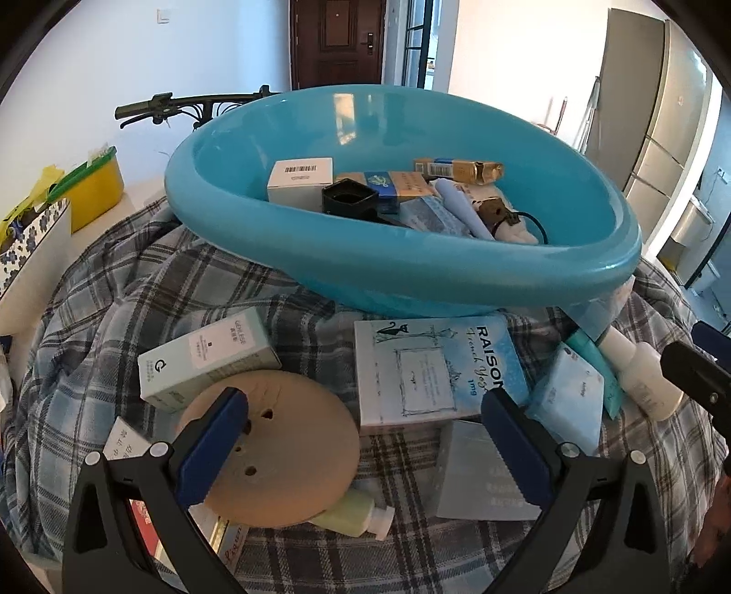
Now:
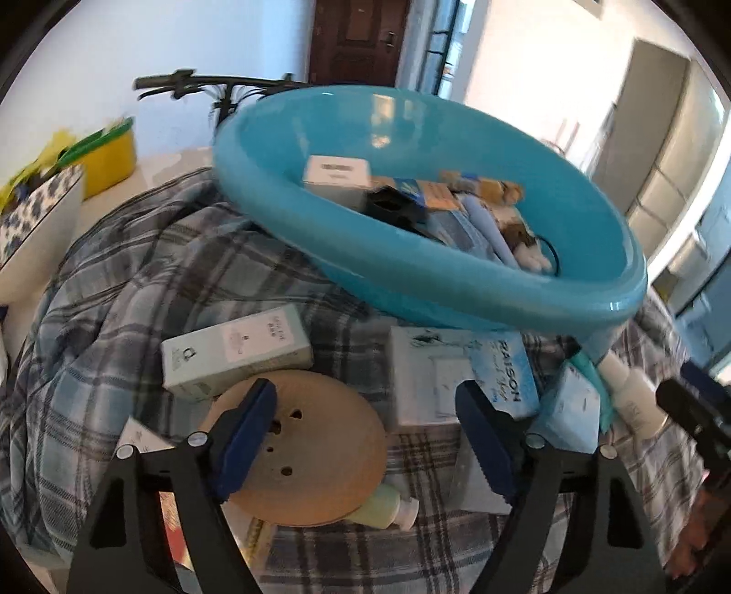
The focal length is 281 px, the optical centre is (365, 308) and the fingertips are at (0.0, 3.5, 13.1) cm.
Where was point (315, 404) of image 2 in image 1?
[286, 405]
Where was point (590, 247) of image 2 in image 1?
[577, 216]
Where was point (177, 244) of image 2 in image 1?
[156, 262]
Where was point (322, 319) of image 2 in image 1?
[288, 320]
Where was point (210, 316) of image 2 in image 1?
[183, 327]
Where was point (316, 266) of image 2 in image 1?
[280, 270]
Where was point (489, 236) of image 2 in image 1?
[464, 218]
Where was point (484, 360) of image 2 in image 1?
[459, 349]
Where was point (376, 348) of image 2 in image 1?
[343, 345]
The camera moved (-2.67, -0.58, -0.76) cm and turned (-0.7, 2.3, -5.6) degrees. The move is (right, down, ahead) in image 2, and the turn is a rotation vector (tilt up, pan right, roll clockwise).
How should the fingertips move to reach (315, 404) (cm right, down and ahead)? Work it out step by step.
In image 1: (286, 405)
Lens distortion: too large to triangulate
Depth ≈ 11.9 cm
Right of the camera ≈ -2.2 cm
Down from the camera ≈ 4.3 cm
Offset = (right, down, depth) - fingertips = (-2.2, 4.3, 11.9) - (0.0, 3.5, 13.1) = (-2.2, 0.8, -1.2) cm
If I closed now, would that point be between the fingertips? maybe
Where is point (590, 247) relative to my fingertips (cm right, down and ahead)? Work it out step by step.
In image 1: (577, 216)
Lens distortion: too large to triangulate
Depth ≈ 18.4 cm
Right of the camera ≈ 19.8 cm
Down from the camera ≈ -5.3 cm
Offset = (right, down, depth) - fingertips = (19.8, -5.3, 18.4) - (0.0, 3.5, 13.1) = (19.8, -8.8, 5.3) cm
If I closed now, would that point be between the fingertips? no
